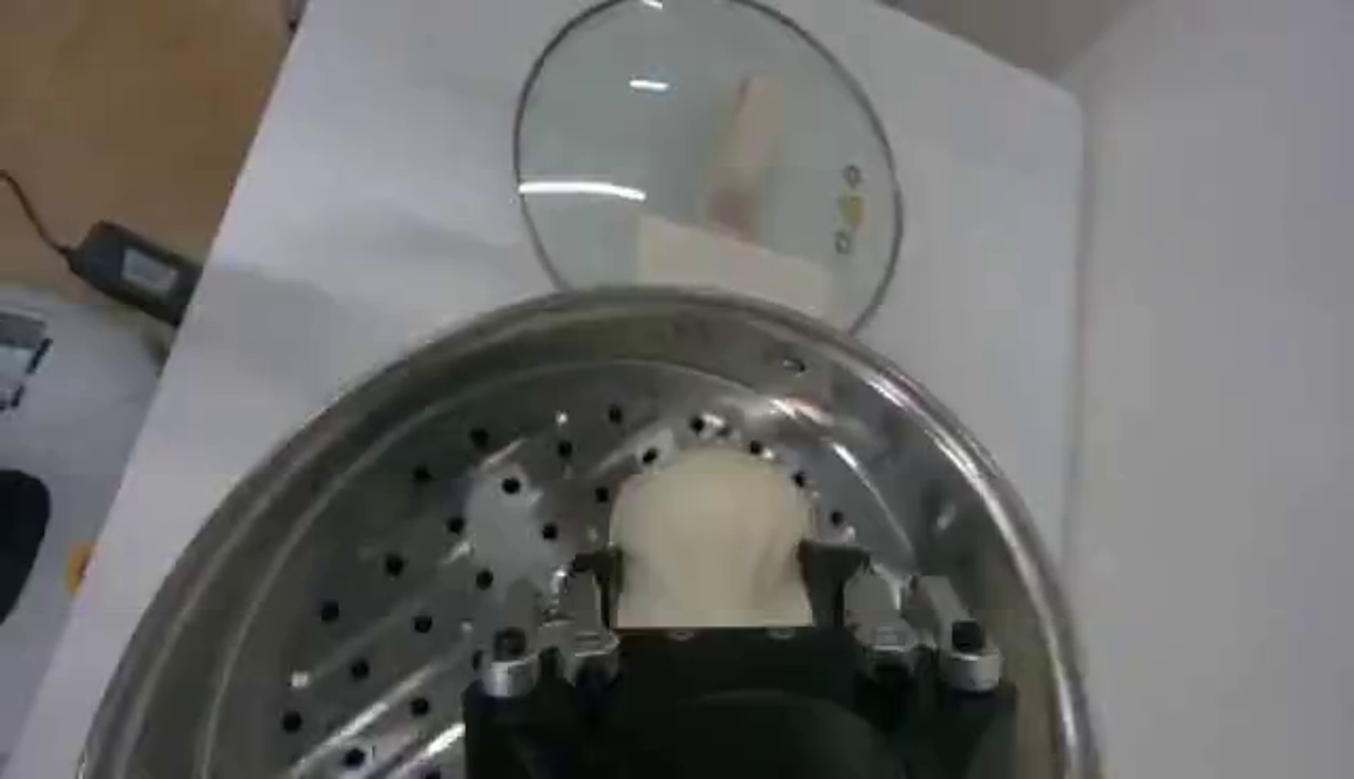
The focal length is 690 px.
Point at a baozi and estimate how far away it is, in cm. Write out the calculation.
Pixel: (709, 540)
Edge pixels: (612, 536), (804, 536)
Size in pixels = 804 - 612 = 192 px
Real size: about 5.8 cm
Depth = focal length * real size / size in pixels = 690 * 5.8 / 192 = 20.8 cm
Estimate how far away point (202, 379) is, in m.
0.37
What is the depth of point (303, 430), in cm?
17.6
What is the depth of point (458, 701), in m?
0.24
